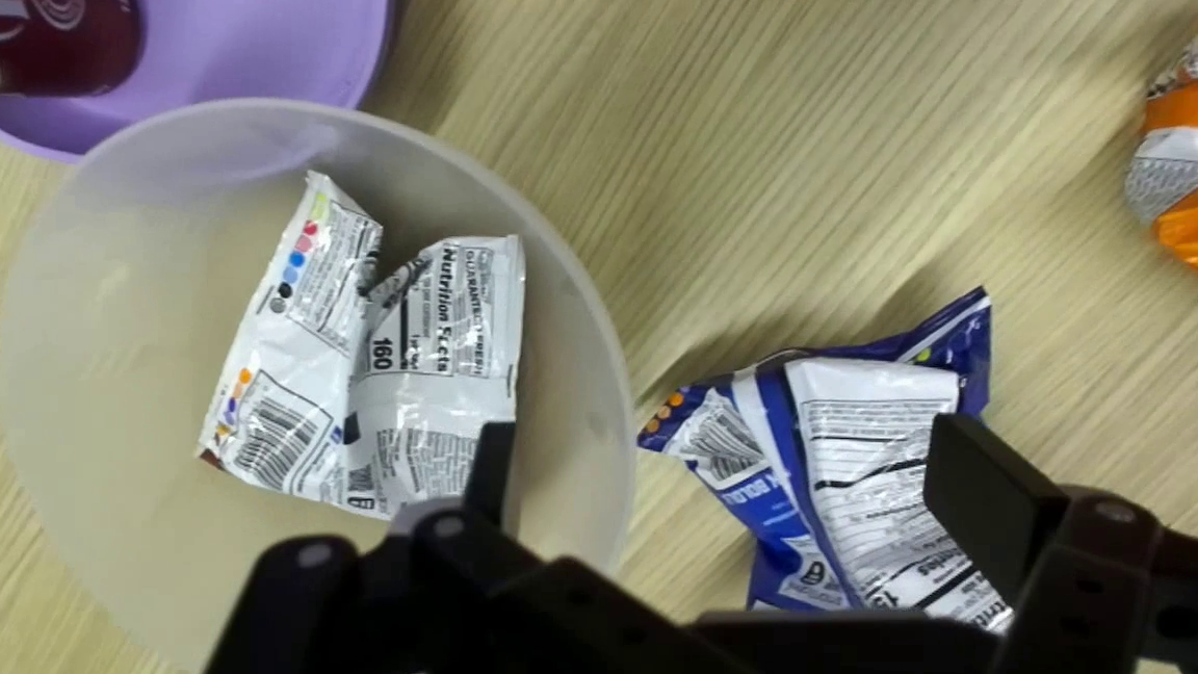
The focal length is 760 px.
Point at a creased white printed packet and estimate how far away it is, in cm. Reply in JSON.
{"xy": [439, 339], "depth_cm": 27.2}
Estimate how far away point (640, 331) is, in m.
0.292
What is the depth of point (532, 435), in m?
0.308
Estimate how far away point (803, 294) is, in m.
0.278
